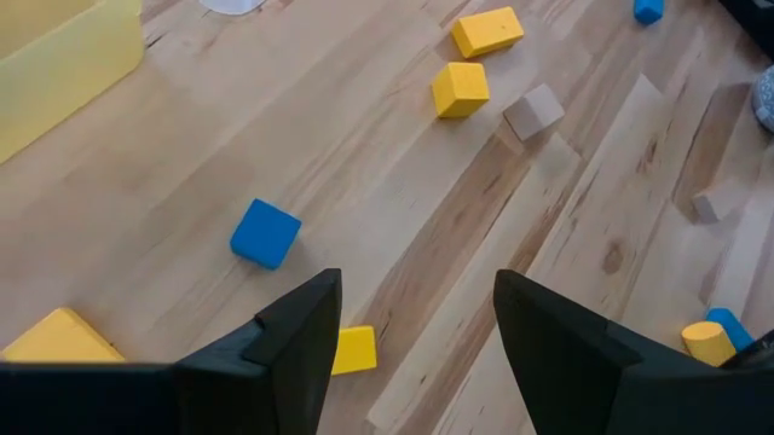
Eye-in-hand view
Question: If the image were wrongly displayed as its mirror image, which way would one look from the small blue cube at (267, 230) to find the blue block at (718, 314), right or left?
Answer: left

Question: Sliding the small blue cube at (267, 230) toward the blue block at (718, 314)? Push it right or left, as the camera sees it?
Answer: right

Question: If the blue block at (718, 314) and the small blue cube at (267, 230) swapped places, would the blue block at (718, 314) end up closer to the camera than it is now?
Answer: yes

